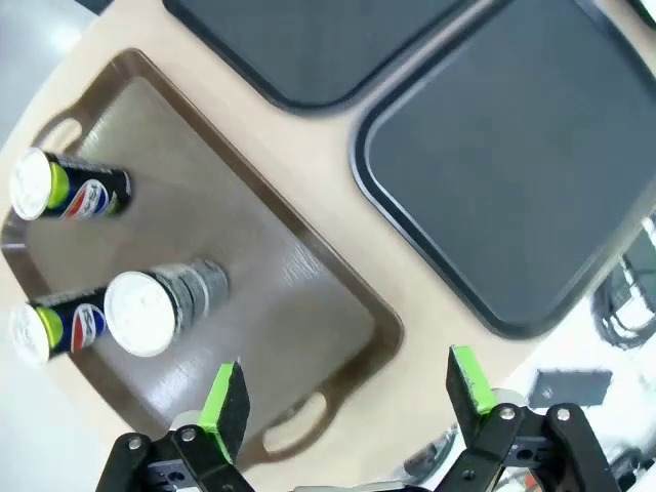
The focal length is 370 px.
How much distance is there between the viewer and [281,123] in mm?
308

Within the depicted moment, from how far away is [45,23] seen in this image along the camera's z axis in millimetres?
531

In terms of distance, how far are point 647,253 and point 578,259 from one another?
0.282 meters

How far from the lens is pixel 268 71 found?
30.3 centimetres

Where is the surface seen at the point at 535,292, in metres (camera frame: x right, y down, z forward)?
(0.193, 0.039, 0.308)

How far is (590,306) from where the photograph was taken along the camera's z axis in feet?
1.481

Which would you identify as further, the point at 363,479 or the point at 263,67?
the point at 363,479

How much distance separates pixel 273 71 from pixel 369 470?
0.403m

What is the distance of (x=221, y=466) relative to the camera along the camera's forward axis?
0.270 ft

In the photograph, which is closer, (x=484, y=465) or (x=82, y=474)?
(x=484, y=465)

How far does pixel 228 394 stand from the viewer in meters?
0.113

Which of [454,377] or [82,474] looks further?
[82,474]

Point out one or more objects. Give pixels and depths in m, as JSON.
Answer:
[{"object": "brown tray", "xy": [309, 297], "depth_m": 0.319}]

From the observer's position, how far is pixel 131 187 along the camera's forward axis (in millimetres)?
319

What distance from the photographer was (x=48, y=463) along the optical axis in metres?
0.383

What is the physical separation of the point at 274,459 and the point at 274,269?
0.189 meters

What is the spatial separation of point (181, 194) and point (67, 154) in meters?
0.158

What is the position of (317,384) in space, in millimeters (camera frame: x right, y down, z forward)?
(-10, 123, 327)
